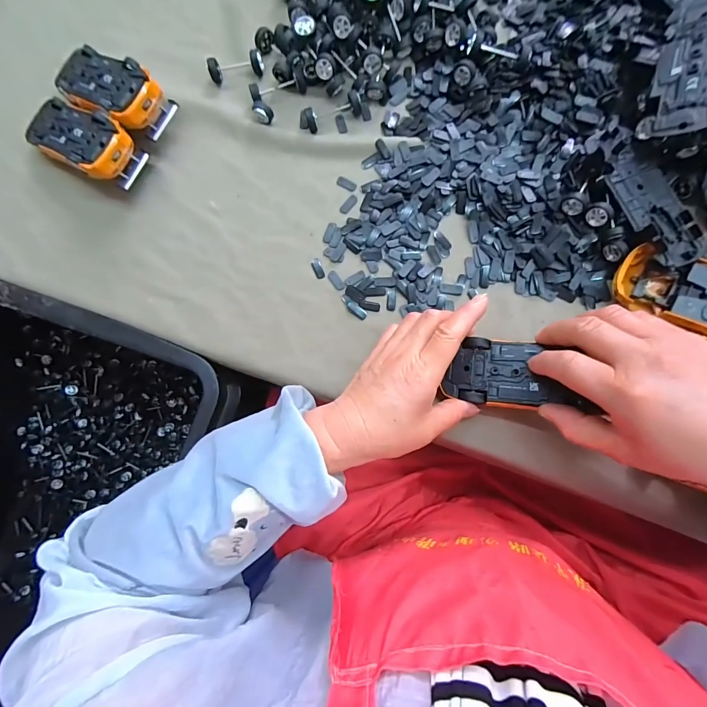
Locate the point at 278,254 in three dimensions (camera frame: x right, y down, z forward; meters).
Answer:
(-0.070, -0.093, 0.348)

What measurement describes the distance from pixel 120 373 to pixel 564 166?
0.659 metres

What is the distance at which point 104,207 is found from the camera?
364mm

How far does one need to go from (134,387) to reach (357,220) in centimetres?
50.4

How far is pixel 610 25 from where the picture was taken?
1.072ft

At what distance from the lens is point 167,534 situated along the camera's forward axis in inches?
9.79

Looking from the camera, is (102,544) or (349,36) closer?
(102,544)

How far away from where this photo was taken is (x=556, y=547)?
1.355ft

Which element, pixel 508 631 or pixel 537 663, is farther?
pixel 508 631

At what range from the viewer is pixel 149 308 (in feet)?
1.142

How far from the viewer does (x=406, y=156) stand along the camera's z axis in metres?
0.343

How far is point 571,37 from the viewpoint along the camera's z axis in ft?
1.054

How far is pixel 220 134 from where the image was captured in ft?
1.189

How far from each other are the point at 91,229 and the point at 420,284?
32.0 cm

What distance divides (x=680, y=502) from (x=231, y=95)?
1.759 feet

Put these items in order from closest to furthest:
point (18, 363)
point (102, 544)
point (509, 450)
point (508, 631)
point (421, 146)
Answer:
1. point (508, 631)
2. point (102, 544)
3. point (509, 450)
4. point (421, 146)
5. point (18, 363)

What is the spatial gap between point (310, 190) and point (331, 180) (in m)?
0.022

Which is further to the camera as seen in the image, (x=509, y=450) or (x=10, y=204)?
(x=10, y=204)

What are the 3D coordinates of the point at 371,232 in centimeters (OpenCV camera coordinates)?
(1.6, -11.0, 33.8)

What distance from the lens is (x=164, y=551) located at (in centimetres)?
24.8

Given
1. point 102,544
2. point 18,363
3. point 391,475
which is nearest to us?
point 102,544

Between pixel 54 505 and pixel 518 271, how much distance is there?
34.35 inches

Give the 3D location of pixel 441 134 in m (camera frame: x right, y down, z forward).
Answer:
(0.080, -0.200, 0.340)
